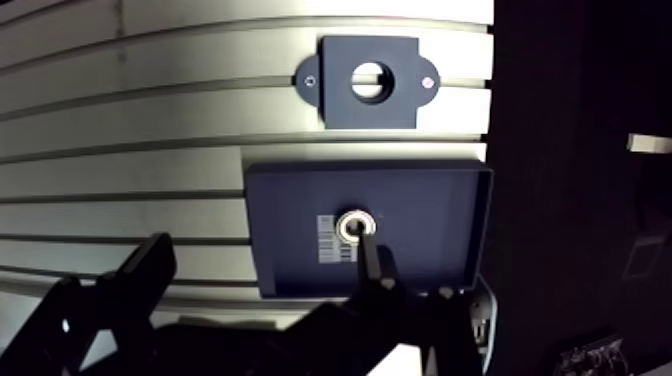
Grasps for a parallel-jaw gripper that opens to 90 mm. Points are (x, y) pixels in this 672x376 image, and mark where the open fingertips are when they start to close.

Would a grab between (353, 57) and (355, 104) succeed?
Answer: No

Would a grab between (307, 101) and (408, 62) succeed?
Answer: No

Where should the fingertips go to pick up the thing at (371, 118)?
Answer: [[354, 26], [354, 134]]

